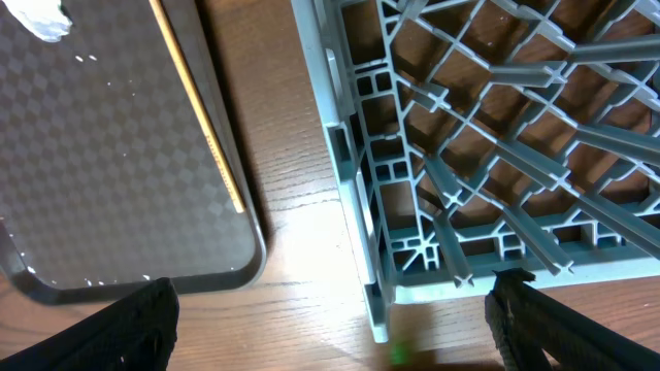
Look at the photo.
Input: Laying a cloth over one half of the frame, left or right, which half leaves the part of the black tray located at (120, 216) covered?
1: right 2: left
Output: 2
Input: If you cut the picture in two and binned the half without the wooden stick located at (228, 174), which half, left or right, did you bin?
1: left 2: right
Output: 2
